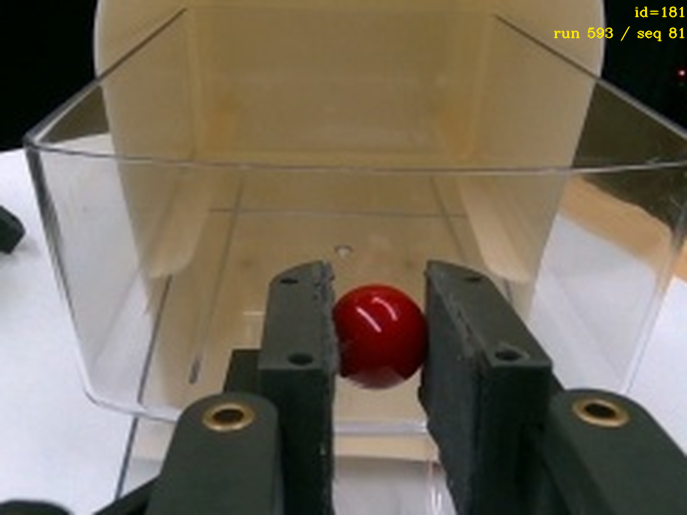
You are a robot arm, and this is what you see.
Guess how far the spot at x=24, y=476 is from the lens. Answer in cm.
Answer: approximately 24.7 cm
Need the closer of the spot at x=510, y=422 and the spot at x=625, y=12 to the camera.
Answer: the spot at x=510, y=422
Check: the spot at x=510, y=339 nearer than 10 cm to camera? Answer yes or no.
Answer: yes
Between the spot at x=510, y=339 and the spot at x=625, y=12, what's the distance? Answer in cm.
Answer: approximately 180.4 cm
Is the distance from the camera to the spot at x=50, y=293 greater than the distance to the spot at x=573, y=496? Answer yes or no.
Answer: yes
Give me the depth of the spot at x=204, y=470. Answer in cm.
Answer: approximately 6.0 cm
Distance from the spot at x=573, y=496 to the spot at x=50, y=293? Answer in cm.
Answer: approximately 34.3 cm
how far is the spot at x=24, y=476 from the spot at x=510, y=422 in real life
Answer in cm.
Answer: approximately 23.8 cm
